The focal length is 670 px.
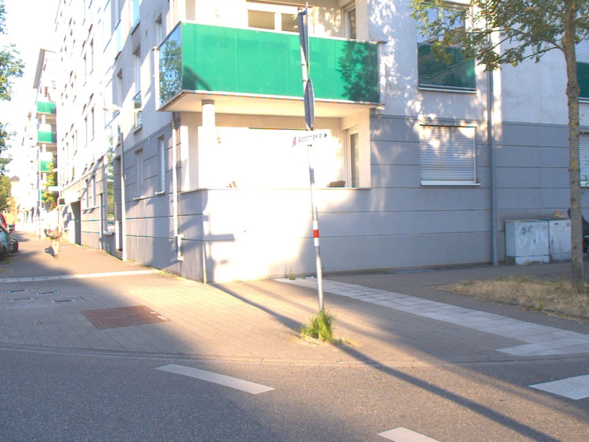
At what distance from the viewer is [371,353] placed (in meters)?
7.17

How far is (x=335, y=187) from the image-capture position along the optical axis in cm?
1445

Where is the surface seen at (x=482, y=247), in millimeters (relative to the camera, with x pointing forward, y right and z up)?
(16293, 4500, -601)

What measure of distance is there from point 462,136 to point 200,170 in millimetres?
6334

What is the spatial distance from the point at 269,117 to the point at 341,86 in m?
2.19

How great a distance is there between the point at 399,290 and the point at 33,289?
735 cm

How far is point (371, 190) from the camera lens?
14.9m

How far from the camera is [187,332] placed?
8.49 metres

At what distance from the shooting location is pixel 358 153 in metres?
16.3

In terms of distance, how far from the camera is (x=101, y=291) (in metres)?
12.5

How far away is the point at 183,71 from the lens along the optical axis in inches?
503

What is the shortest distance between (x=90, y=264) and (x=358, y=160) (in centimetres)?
844

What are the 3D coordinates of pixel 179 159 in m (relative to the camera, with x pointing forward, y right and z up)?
(14.93, -2.55, 1.31)

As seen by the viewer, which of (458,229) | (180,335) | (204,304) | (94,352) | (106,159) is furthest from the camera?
(106,159)

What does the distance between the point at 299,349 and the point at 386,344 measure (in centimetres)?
96

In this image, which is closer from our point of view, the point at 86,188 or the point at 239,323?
the point at 239,323

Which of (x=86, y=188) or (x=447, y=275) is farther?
(x=86, y=188)

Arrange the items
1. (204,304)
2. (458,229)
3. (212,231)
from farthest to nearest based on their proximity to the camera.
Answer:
1. (458,229)
2. (212,231)
3. (204,304)

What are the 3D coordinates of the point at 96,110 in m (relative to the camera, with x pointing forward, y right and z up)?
(28.35, -8.42, 4.48)

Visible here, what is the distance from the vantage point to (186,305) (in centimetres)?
1049

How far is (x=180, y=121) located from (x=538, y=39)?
7592 millimetres

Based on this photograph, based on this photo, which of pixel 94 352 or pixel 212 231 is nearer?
pixel 94 352

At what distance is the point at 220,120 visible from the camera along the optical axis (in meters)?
15.0
